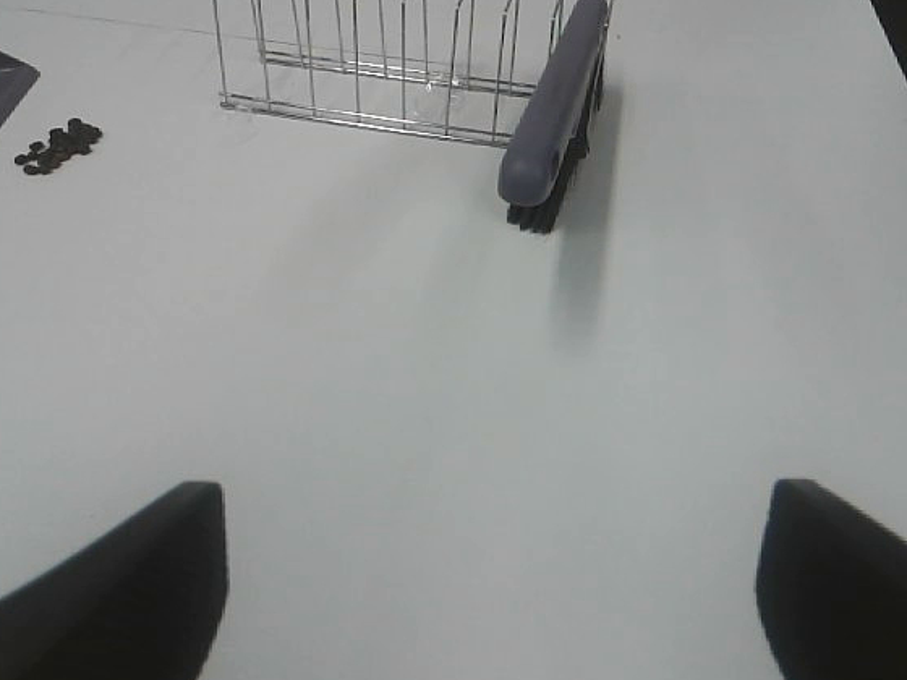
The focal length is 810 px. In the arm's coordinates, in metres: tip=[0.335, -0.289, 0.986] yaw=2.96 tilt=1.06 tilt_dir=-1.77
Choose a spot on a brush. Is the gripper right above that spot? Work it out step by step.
Brush: at (554, 104)
Where the gripper would land: below the picture
Gap right in the picture: about 0.047 m
Gap up in the picture: about 0.336 m
Picture right, in the arm's axes = (cos(yaw), sin(yaw)) = (cos(2.96), sin(2.96)) = (-0.984, 0.181)
Picture up, in the arm's axes = (-sin(yaw), cos(yaw)) = (-0.181, -0.984)
Move = gap right * picture right + gap up * picture up = 0.047 * (-0.984, 0.181) + 0.336 * (-0.181, -0.984) = (-0.107, -0.322) m
Goal = tip + move = (0.335, -0.289) + (-0.107, -0.322) = (0.228, -0.611) m
Length of the move = sqrt((-0.107)^2 + (-0.322)^2) = 0.339 m
Lined up (within 0.02 m)? 0.339 >= 0.02, so no
